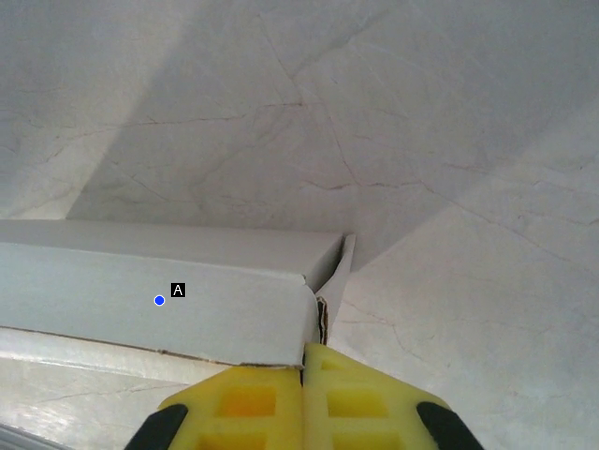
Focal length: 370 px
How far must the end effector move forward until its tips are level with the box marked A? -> 0.6cm ahead.
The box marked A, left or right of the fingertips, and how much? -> I'd say 3.5cm left.
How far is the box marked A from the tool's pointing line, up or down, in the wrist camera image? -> Just 1.6cm up.
